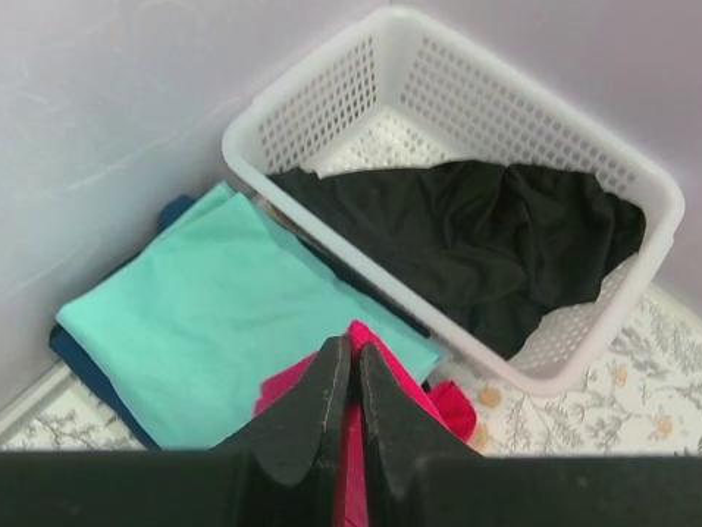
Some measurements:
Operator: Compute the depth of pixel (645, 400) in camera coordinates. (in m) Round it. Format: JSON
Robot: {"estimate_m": 0.53}
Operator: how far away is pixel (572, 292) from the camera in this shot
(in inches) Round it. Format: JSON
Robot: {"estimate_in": 20}
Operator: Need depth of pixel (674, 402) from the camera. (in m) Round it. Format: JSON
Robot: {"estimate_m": 0.53}
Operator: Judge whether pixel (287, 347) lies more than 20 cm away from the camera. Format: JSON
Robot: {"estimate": true}
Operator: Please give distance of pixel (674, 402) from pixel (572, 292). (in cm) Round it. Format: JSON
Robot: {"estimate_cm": 15}
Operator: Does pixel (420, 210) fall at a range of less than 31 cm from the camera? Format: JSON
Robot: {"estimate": false}
